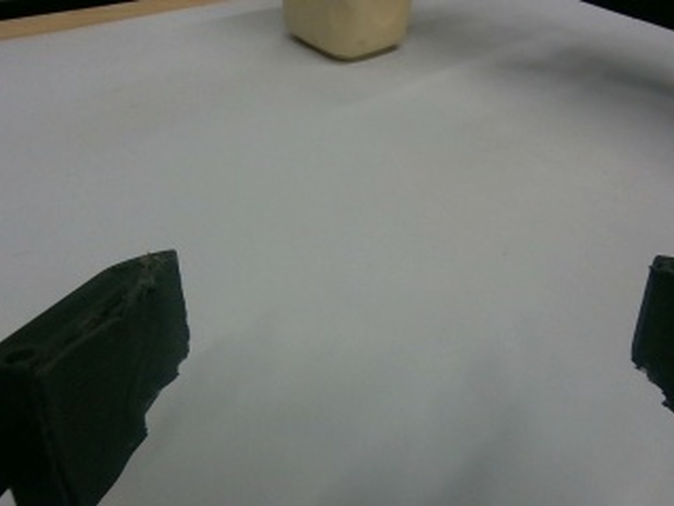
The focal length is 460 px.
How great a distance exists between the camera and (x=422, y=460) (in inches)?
5.63

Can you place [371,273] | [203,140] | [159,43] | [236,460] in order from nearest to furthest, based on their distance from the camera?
[236,460], [371,273], [203,140], [159,43]

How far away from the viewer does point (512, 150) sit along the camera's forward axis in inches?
11.00

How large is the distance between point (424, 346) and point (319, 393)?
4.4cm

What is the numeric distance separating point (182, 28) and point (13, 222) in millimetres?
241

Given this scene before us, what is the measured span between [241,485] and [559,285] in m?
0.154

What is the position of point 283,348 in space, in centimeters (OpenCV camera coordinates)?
(-1.9, 3.5, 17.0)

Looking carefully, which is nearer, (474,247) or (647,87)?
(474,247)

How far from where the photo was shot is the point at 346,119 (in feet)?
0.957

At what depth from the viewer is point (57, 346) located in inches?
2.39

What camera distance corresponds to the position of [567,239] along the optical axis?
223mm

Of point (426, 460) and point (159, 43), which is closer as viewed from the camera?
point (426, 460)

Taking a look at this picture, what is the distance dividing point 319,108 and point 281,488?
231 millimetres

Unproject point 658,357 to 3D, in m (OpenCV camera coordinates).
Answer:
(0.056, 0.018, 0.075)

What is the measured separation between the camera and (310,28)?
349mm

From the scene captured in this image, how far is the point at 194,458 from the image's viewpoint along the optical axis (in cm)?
14.1

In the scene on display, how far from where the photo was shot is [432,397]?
0.159 metres
